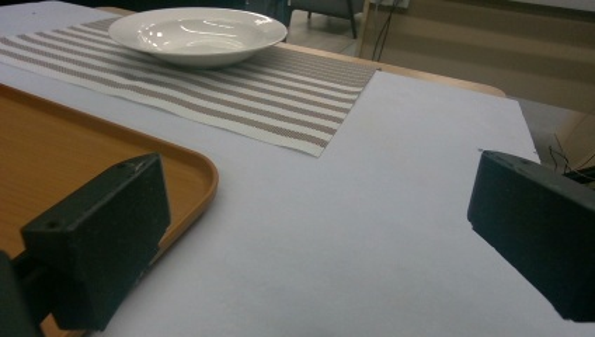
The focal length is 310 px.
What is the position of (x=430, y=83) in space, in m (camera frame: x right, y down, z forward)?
(0.165, -0.105, 0.377)

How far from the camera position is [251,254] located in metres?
0.162

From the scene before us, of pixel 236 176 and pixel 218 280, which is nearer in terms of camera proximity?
pixel 218 280

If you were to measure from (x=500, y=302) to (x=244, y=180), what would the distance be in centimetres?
15.9

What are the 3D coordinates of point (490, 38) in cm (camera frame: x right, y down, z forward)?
(80.6, -54.0, 126.1)

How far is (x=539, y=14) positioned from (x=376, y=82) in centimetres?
125.3

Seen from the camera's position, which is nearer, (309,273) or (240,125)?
(309,273)

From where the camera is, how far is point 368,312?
14.0 centimetres

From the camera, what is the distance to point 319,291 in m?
0.147

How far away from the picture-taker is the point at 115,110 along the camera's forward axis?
27.1 centimetres

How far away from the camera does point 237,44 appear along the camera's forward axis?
1.368ft

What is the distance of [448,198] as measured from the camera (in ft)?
0.680

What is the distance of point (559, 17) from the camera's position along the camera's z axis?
1149mm

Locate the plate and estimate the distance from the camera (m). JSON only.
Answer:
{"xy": [195, 32], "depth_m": 0.433}

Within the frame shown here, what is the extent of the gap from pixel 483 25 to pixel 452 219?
4.580 ft

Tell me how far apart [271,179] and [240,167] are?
0.084 ft

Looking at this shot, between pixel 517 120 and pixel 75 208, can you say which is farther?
pixel 517 120

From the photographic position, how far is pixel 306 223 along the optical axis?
0.181m
